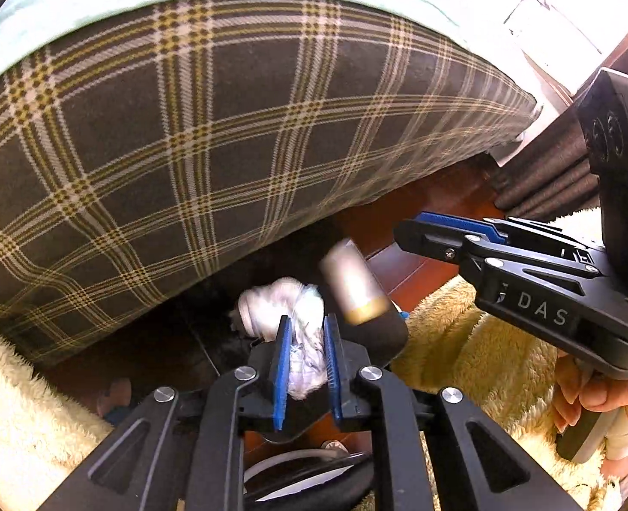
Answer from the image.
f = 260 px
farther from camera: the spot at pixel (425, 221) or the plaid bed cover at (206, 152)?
spot at pixel (425, 221)
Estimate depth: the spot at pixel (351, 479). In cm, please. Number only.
17.7
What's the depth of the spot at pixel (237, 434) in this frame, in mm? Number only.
49
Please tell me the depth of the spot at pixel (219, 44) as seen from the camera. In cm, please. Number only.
4.4
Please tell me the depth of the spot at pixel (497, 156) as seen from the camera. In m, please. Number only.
0.985
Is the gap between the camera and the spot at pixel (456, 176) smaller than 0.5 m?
No
